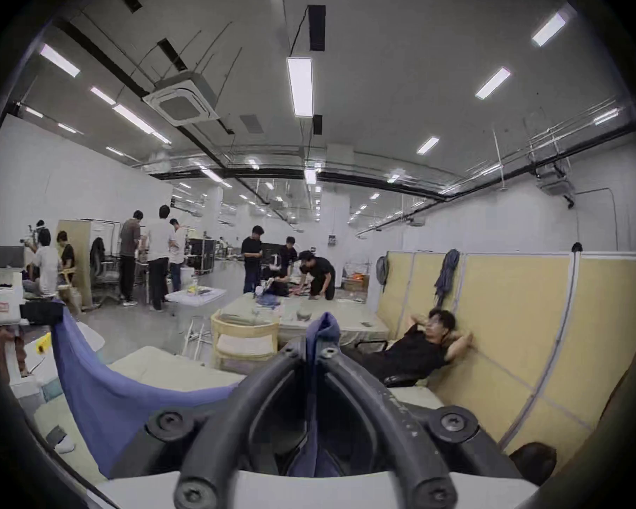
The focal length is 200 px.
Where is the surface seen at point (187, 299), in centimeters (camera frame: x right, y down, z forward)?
(-126.2, 43.8, 162.9)

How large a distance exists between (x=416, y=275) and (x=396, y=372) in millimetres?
1392

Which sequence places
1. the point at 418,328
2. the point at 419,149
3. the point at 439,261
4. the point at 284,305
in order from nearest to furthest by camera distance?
the point at 418,328
the point at 439,261
the point at 284,305
the point at 419,149

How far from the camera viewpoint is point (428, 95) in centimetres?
328.1

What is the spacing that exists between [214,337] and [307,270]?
87.16 inches

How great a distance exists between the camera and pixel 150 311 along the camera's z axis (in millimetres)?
2536

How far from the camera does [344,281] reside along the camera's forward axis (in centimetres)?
680.1

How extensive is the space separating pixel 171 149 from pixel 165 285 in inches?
271.14

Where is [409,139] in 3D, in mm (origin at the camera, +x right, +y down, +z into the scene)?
(3025, -3787, 5429)

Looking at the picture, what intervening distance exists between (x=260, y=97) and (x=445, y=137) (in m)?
5.66

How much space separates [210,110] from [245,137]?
476.3 cm

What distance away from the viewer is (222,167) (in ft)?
18.35

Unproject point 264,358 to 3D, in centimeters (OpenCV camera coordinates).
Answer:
(-43.7, 84.9, 145.4)

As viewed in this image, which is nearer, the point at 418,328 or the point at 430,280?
the point at 418,328

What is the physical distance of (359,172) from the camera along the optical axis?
6.76 m

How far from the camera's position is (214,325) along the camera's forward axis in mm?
1322

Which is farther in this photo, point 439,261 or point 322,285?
point 322,285

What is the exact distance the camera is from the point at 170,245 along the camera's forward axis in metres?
3.16

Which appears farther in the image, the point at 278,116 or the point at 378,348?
the point at 278,116

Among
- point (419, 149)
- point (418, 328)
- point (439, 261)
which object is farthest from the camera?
point (419, 149)

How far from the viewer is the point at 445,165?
6.36 metres

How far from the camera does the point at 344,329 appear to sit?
6.652 ft

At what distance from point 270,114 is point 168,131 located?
13.427ft
